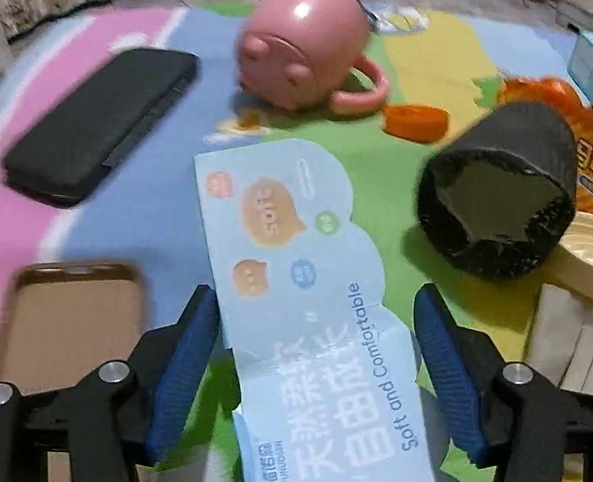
Do you think the spot at pixel (37, 371) or the spot at pixel (407, 446) is closer to the camera?
[1] the spot at pixel (407, 446) [2] the spot at pixel (37, 371)
1
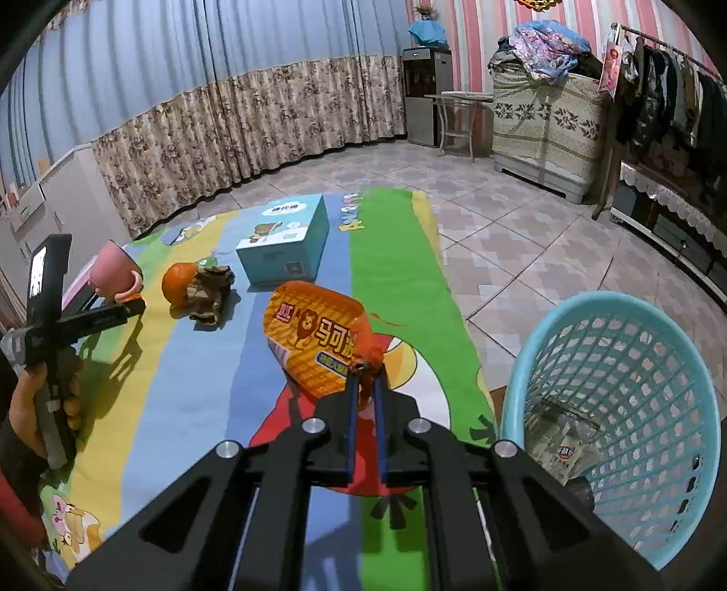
Do you think the spot at pixel (531, 215) or the spot at pixel (344, 173) is closer to the camera?
[1] the spot at pixel (531, 215) [2] the spot at pixel (344, 173)
1
